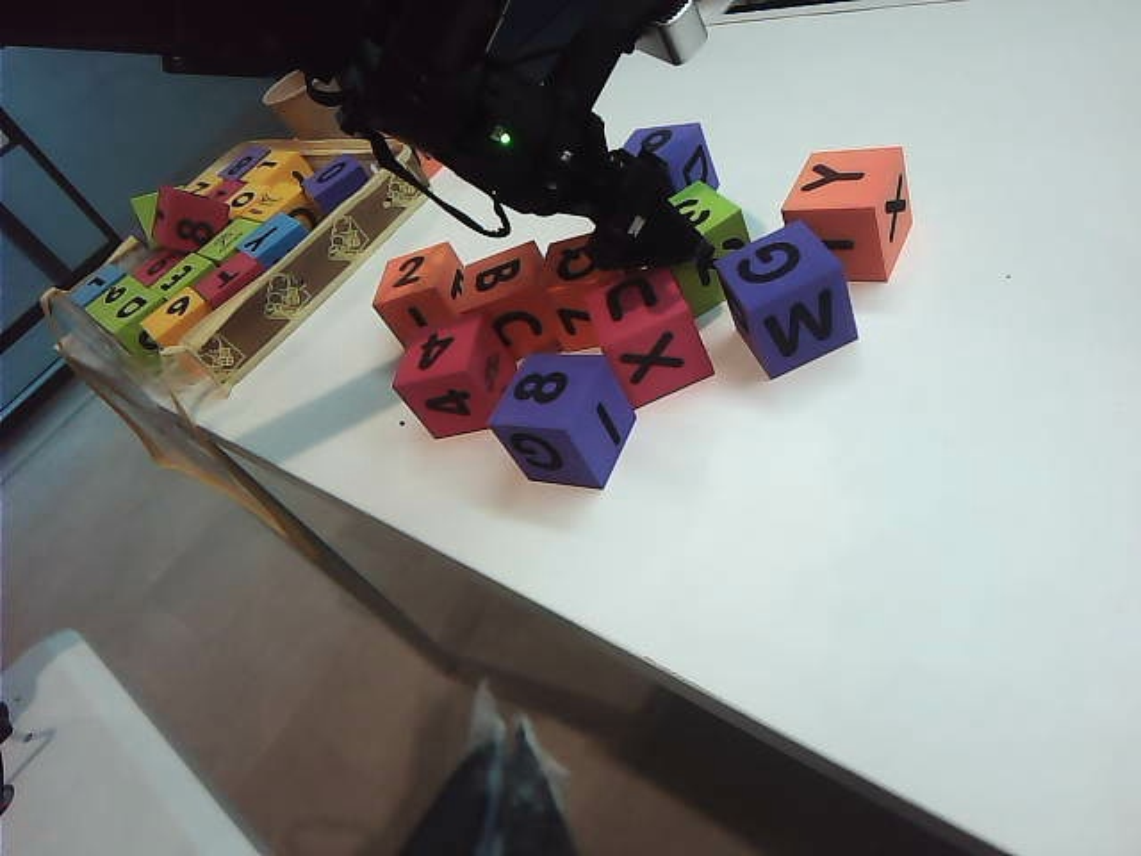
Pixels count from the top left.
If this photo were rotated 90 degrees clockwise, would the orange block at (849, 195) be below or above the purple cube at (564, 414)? below
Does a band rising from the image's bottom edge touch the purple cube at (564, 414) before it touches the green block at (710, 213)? yes
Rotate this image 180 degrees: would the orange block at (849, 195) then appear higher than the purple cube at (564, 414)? no
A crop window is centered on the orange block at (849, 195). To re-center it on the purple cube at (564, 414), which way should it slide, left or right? left
